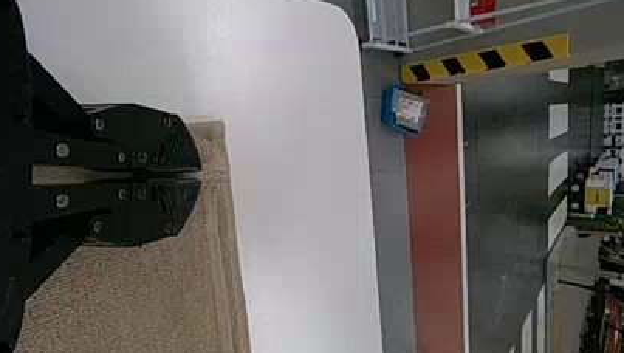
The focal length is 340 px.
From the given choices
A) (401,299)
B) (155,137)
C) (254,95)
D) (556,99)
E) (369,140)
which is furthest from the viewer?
(556,99)

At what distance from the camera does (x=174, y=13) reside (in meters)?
0.22

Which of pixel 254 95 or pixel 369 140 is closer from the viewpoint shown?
pixel 254 95

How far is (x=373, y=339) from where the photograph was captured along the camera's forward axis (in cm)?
40.6

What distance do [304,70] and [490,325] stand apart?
3830mm

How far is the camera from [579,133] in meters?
7.58

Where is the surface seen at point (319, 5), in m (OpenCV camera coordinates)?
(0.007, -0.166, 0.322)

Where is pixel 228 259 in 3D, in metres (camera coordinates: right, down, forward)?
(-0.061, 0.061, 0.246)

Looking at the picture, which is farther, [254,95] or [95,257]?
[254,95]

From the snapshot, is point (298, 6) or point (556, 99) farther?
point (556, 99)

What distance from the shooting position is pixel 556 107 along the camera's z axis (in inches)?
222.49

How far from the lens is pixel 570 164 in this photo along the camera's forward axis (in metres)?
6.84

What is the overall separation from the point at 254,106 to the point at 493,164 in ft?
11.63

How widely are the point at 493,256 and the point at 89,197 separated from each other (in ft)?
12.53

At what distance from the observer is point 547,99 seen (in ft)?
16.77

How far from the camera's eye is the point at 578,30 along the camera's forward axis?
1.39 metres

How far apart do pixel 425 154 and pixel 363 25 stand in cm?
96.1

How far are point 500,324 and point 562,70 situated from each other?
4869mm

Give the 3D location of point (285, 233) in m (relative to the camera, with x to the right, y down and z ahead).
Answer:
(-0.024, 0.050, 0.301)

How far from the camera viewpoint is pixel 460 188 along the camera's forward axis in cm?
267.8

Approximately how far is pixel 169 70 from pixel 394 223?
6.198ft

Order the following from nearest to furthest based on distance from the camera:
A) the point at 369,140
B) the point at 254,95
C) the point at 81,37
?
the point at 81,37 < the point at 254,95 < the point at 369,140

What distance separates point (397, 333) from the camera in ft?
6.71
